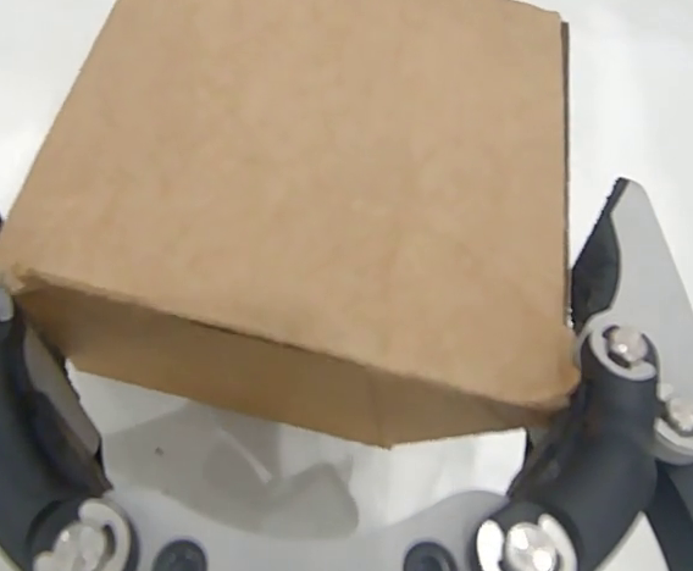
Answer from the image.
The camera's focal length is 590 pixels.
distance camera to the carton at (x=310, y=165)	0.088 m
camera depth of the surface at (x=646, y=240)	0.107 m
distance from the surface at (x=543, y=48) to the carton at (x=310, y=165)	0.059 m
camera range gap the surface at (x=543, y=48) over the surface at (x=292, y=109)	0.021 m
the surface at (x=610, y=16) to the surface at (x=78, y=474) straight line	0.277 m
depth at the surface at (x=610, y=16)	0.254 m
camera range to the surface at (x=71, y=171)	0.078 m
